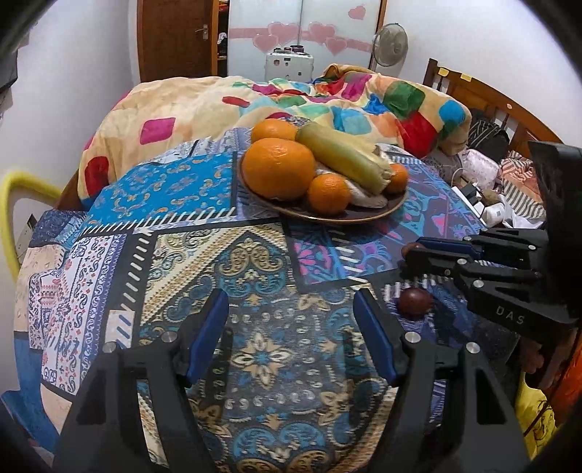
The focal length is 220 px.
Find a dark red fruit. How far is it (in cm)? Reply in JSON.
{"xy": [415, 301], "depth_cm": 13.6}
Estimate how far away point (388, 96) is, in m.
0.629
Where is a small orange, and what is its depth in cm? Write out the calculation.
Position in the image: (328, 193)
Edge pixels: (322, 174), (335, 214)
Apparent span = √((335 - 322)² + (214 - 174)²) = 42 px
Actual span ≈ 3.5 cm
Distance = focal length × actual span / apparent span = 220 × 3.5 / 42 = 18.3 cm
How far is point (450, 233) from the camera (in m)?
0.213
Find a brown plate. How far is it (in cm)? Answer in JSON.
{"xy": [300, 212], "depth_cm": 19.6}
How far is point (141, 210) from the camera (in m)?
0.205
